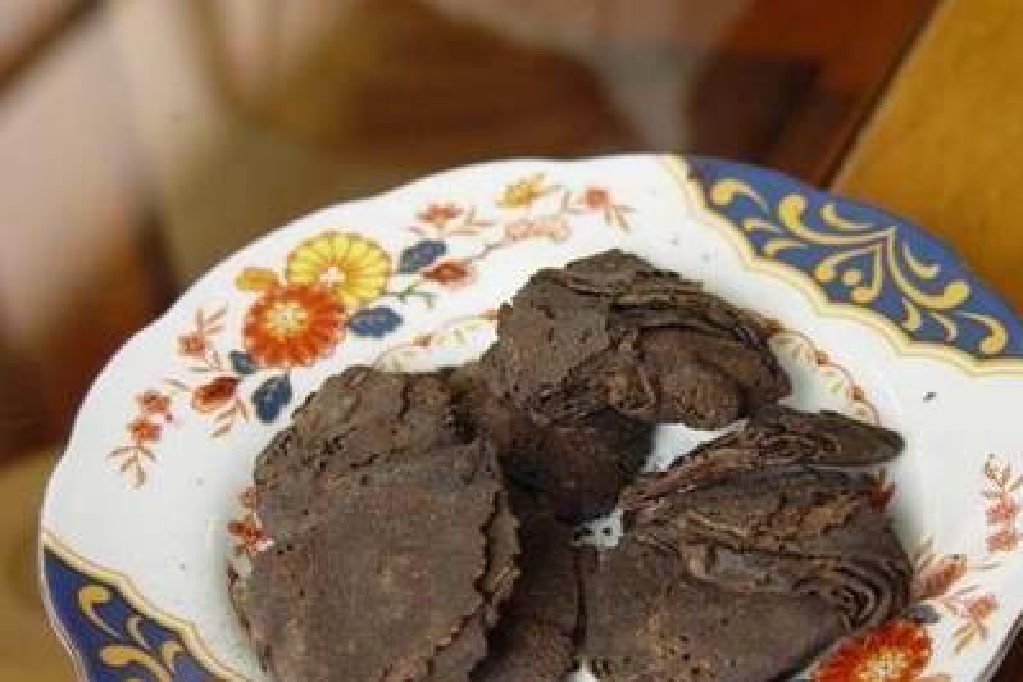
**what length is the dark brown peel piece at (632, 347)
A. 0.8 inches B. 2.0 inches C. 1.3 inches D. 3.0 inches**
B

